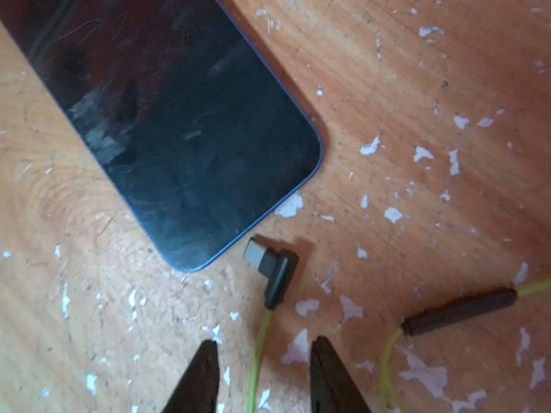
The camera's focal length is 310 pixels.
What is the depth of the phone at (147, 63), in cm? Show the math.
Physical span ≈ 7.3 cm
Edges: (71, 121), (223, 6)
Apparent span = √((223 - 71)² + (121 - 6)²) = 191 px
Depth = focal length × physical span / apparent span = 310 × 7.3 / 191 = 11.8 cm
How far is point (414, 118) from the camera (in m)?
0.11
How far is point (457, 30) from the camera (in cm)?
11.2
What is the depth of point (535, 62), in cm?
10.8
